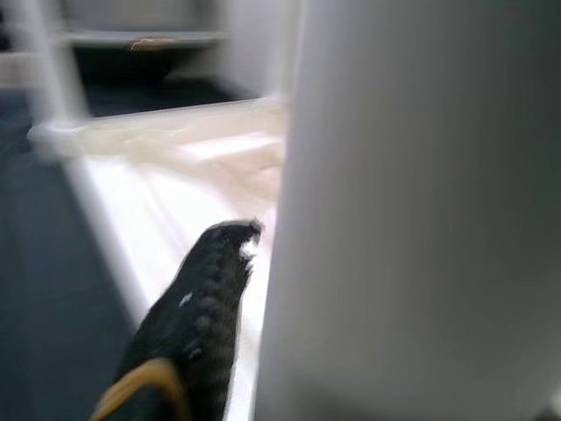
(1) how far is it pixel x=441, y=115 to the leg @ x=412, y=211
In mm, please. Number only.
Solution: 15
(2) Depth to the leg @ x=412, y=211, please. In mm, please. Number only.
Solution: 56
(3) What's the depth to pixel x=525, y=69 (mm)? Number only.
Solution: 47
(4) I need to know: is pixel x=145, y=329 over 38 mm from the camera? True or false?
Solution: true
